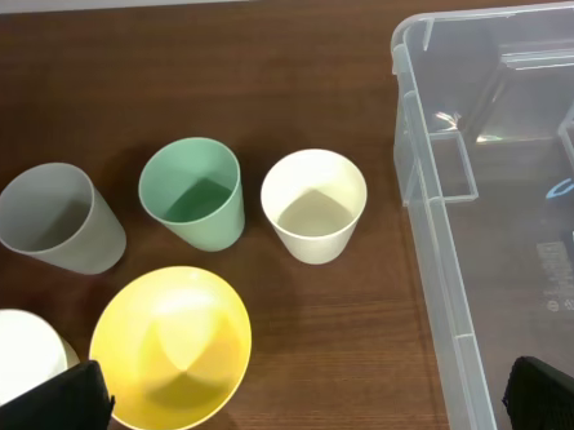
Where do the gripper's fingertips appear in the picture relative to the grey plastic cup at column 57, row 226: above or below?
below

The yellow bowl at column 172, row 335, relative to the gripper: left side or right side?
left

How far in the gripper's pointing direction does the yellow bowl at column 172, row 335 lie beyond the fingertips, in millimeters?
206 millimeters

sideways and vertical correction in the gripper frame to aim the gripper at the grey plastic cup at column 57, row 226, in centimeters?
left: 22.1 centimeters; down: 8.1 centimeters

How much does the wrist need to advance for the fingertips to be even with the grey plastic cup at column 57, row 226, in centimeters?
25.4 centimeters

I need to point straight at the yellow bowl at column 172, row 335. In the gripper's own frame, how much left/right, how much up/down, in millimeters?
left: 118 millimeters; down: 158 millimeters

